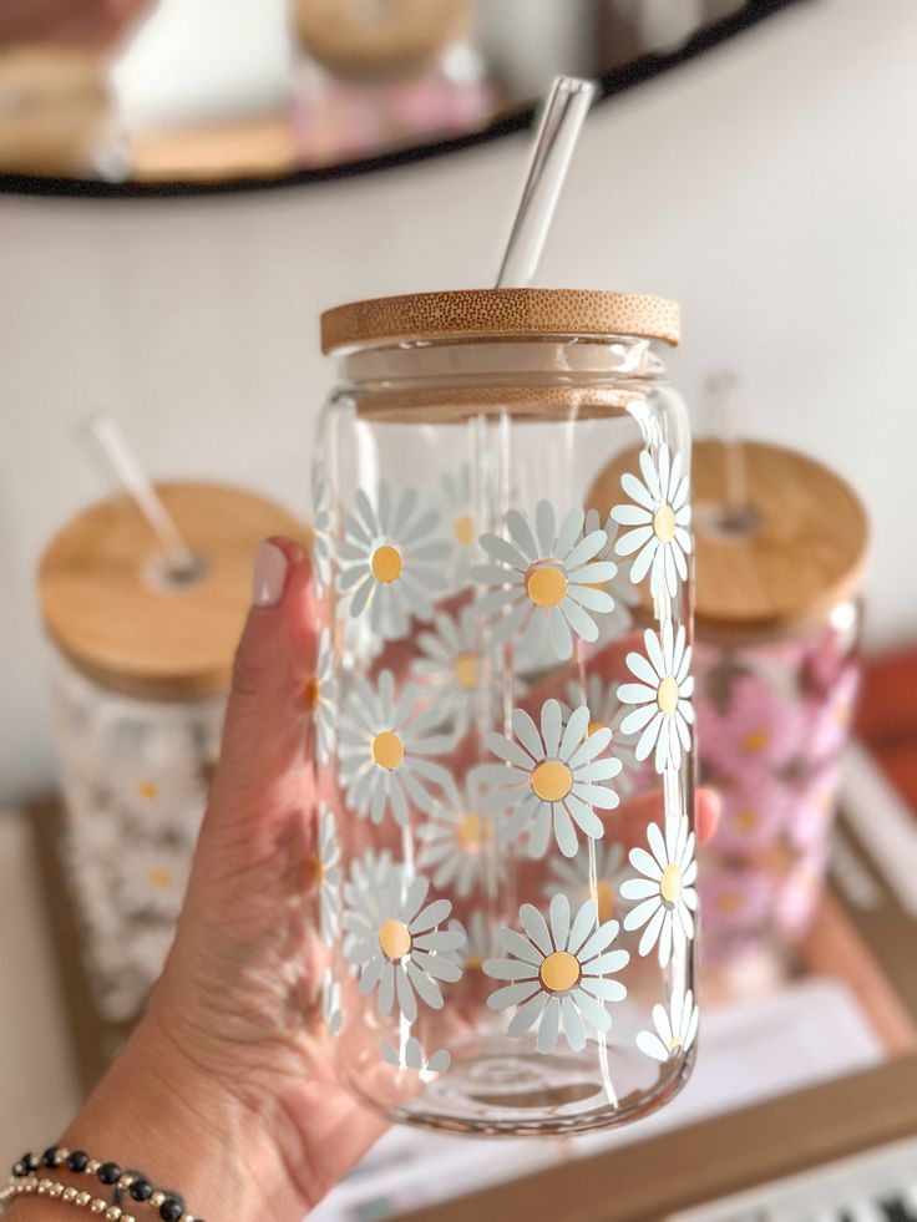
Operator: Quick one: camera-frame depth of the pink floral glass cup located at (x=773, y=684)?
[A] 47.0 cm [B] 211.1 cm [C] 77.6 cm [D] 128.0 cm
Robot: [A]
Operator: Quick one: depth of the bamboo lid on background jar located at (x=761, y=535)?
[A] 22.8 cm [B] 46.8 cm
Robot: [B]
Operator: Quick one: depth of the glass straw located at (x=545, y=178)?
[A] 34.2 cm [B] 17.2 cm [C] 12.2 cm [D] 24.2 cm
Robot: [A]
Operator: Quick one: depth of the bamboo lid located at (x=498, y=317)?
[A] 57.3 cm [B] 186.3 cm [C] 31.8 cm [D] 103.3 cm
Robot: [C]
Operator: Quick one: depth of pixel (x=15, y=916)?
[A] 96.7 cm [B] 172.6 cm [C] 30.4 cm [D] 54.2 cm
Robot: [D]
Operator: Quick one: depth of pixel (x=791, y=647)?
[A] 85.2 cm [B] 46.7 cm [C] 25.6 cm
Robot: [B]
